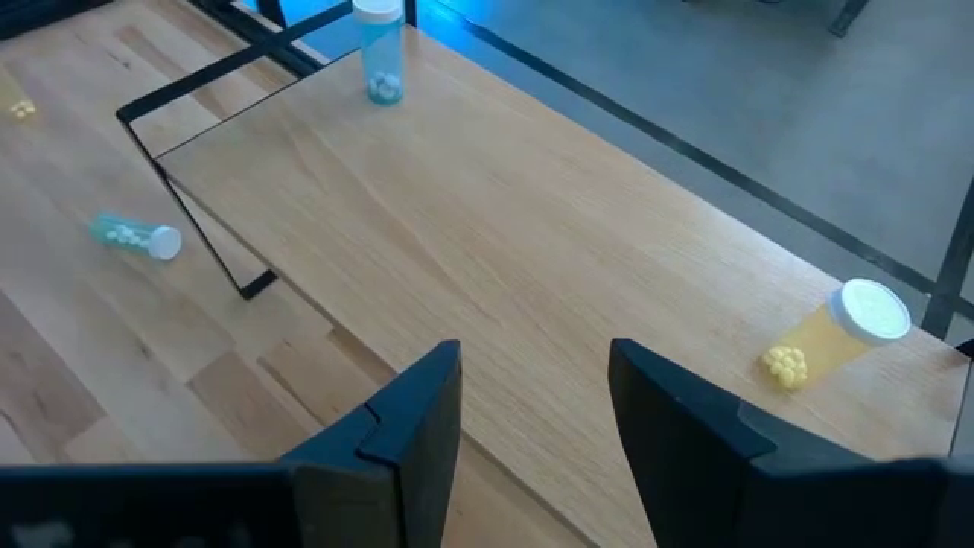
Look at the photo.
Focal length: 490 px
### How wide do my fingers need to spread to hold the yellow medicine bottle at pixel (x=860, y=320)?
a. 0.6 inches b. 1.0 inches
b

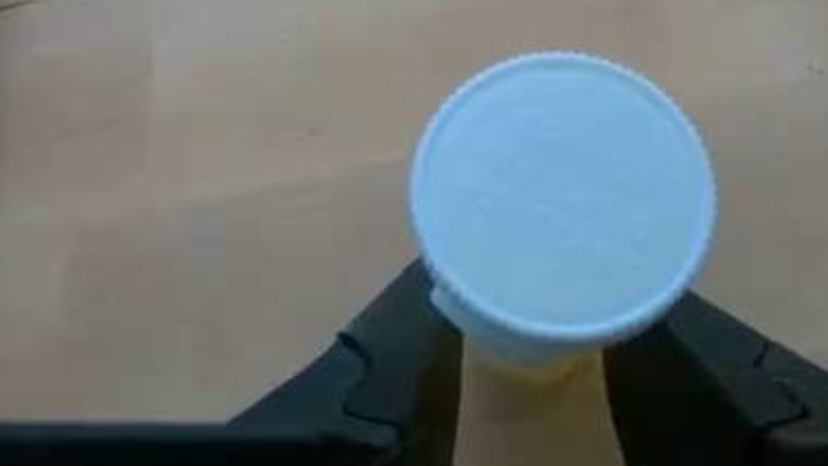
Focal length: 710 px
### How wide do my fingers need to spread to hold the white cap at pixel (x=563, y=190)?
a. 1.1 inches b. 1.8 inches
a

